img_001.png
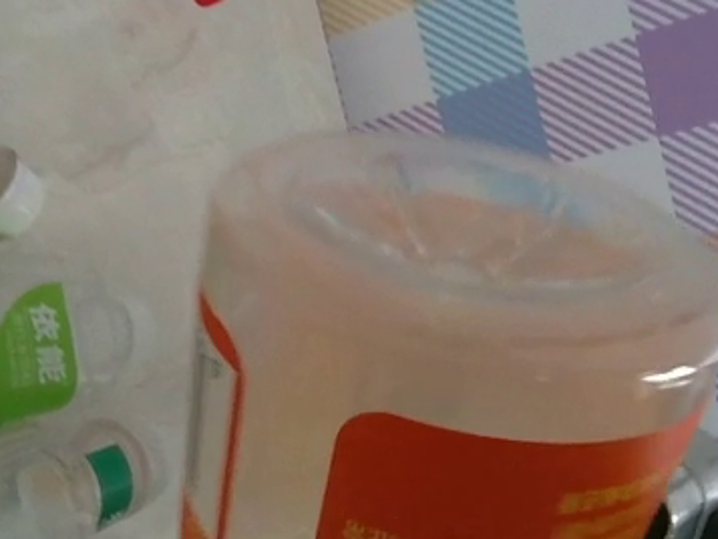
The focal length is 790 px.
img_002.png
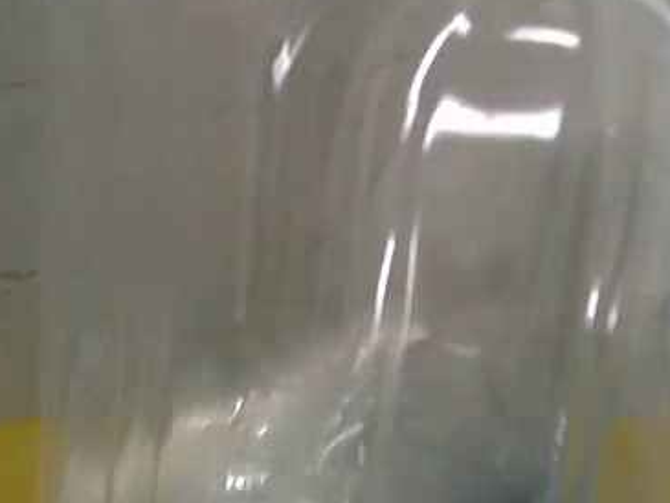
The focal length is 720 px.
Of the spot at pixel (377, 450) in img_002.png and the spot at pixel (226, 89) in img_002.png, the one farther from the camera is the spot at pixel (377, 450) in img_002.png.
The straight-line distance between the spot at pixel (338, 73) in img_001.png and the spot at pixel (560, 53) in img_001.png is 8 inches.
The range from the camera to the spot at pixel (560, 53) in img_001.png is 28 inches.
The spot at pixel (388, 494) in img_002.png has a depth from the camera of 5 inches.
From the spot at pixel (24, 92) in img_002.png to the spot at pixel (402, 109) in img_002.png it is 2 inches.
